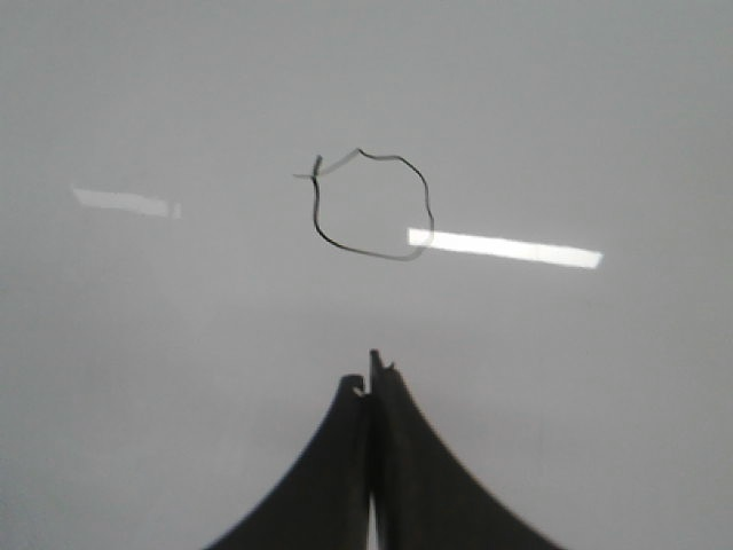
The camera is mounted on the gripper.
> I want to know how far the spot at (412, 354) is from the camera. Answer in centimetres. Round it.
38 cm.
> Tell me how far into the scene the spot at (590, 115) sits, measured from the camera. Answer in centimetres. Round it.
37 cm.
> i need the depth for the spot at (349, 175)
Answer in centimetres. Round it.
39 cm.
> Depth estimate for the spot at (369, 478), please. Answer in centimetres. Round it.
9 cm.
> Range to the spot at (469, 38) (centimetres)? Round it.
39 cm.
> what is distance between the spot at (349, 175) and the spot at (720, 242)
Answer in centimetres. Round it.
24 cm.
